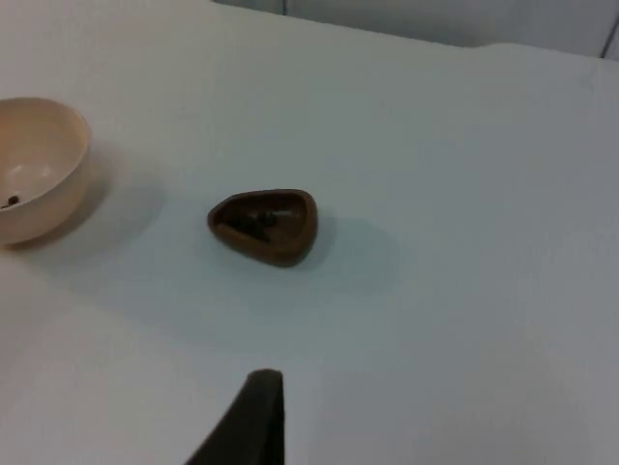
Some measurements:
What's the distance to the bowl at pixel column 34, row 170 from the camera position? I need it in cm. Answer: roughly 56.3 cm
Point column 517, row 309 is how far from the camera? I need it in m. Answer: roughly 0.464 m
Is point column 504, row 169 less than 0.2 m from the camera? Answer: no
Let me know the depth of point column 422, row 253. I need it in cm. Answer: roughly 50.2 cm
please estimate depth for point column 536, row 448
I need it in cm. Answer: roughly 39.2 cm
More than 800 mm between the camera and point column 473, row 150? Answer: no
